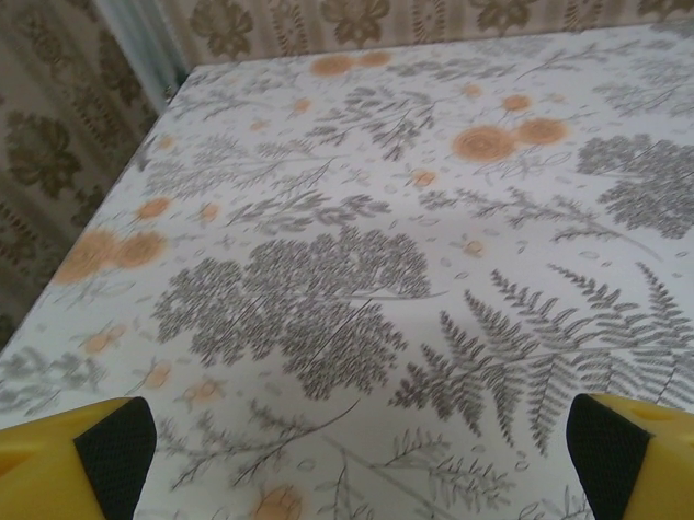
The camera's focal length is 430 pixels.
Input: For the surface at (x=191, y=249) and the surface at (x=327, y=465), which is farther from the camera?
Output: surface at (x=191, y=249)
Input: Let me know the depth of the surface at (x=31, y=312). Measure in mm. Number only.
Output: 260
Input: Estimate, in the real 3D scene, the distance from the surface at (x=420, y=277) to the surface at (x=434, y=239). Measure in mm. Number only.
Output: 28
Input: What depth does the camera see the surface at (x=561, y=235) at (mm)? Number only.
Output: 234
